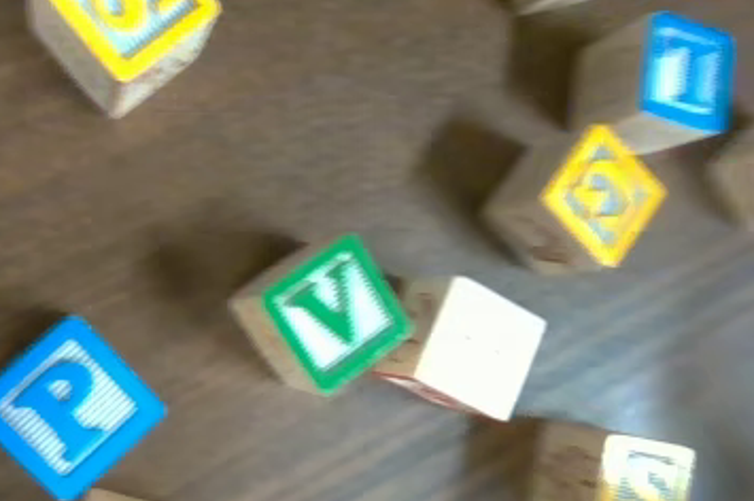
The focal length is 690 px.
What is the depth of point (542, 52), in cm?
22.3
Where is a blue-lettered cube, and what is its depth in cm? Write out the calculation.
Pixel: (66, 408)
Edge pixels: (16, 460), (117, 360)
Apparent span = sqrt((117 - 16)^2 + (460 - 360)^2) = 142 px
True span ≈ 3.0 cm
Depth = focal length * true span / apparent span = 690 * 3.0 / 142 = 14.6 cm
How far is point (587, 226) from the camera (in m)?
0.194
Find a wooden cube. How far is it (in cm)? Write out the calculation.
Pixel: (468, 353)
Edge pixels: (441, 402), (481, 286)
Apparent span = sqrt((481 - 441)^2 + (402 - 286)^2) = 123 px
True span ≈ 3.3 cm
Depth = focal length * true span / apparent span = 690 * 3.3 / 123 = 18.5 cm
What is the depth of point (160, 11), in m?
0.155
